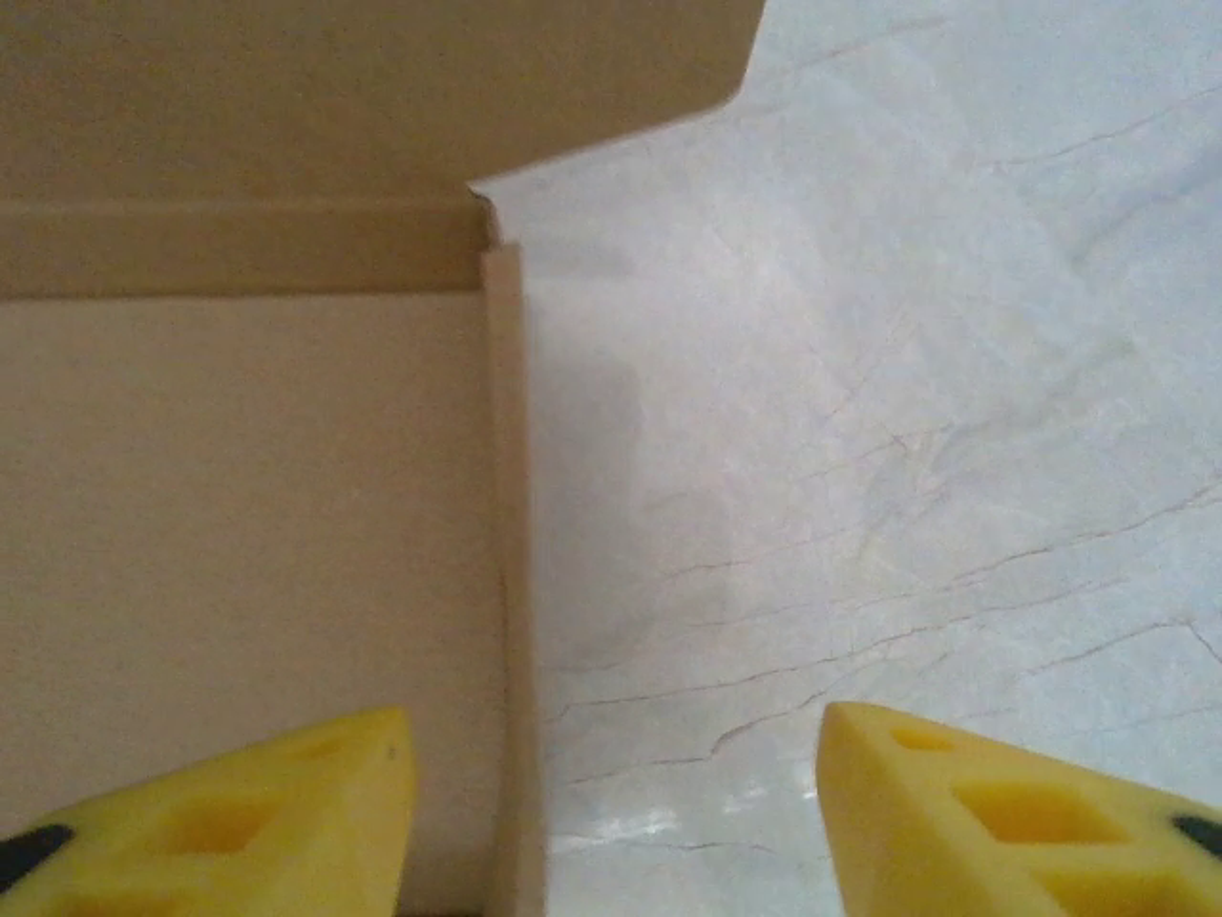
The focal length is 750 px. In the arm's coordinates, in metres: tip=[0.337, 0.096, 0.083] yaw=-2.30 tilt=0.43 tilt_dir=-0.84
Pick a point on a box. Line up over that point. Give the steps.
Box: pixel (264, 358)
Where the gripper would land: (594, 610)
Error right in the picture ~ -0.070 m
Error up in the picture ~ 0.056 m
Picture right, in the arm's axes = (cos(yaw), sin(yaw)) = (cos(-2.30), sin(-2.30)) = (-0.666, -0.746)
Picture up, in the arm's axes = (-sin(yaw), cos(yaw)) = (0.746, -0.666)
Move = error right * picture right + error up * picture up = -0.070 * (-0.666, -0.746) + 0.056 * (0.746, -0.666) = (0.088, 0.015) m
New position = tip + move = (0.337, 0.096) + (0.088, 0.015) = (0.425, 0.111) m
Length of the move = sqrt(0.088**2 + 0.015**2) = 0.089 m
Lined up before the move (within 0.02 m)? 0.089 >= 0.02, so no
